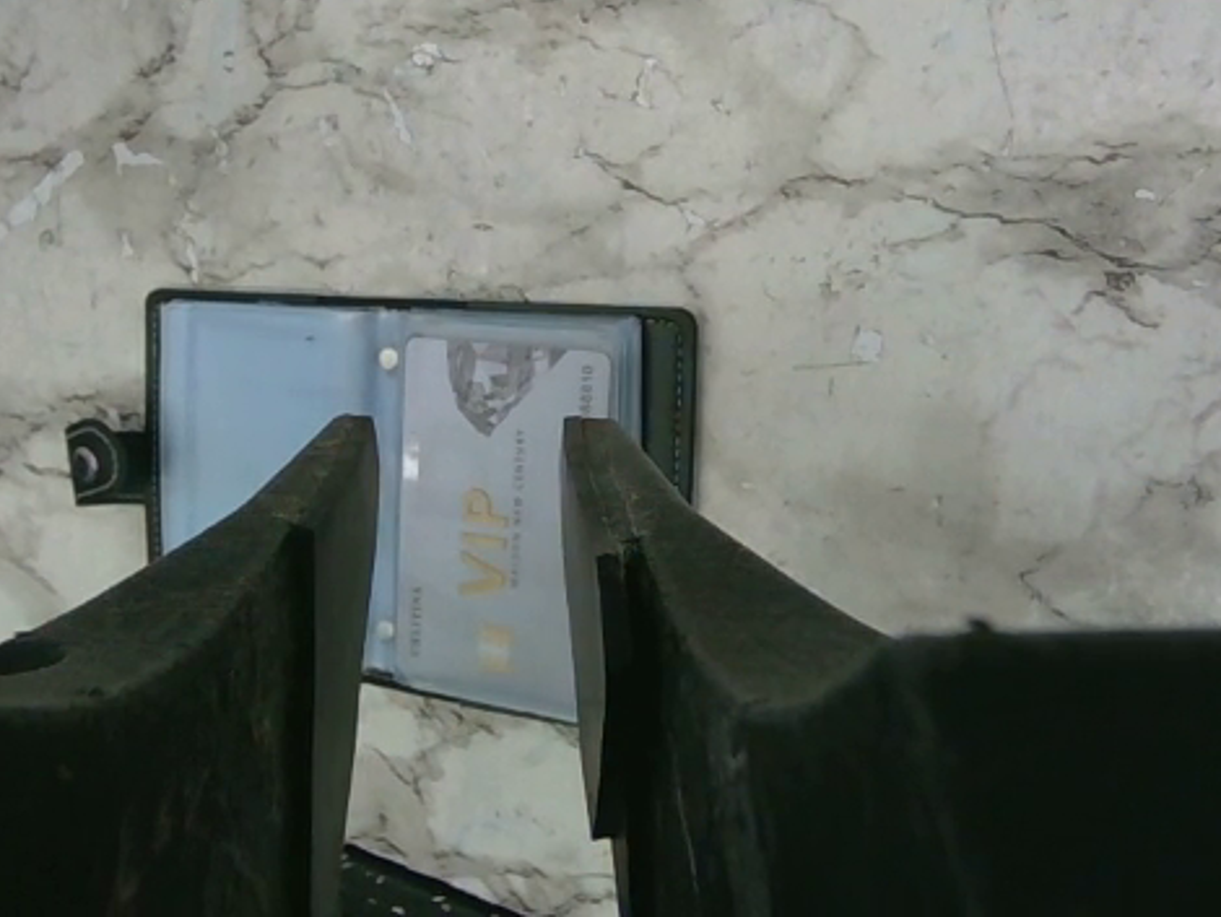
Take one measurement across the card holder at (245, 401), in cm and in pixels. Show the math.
Actual span: about 9.8 cm
Edge pixels: (375, 678), (388, 299)
Span in the image = sqrt((388 - 375)^2 + (678 - 299)^2) = 379 px
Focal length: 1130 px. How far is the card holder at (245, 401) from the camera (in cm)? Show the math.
Depth = focal length * actual span / span in the image = 1130 * 9.8 / 379 = 29.2 cm
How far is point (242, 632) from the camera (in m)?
0.079
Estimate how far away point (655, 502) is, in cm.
10.8
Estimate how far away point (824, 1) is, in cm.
25.1
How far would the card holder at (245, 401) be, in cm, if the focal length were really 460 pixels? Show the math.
Depth = focal length * actual span / span in the image = 460 * 9.8 / 379 = 11.9 cm
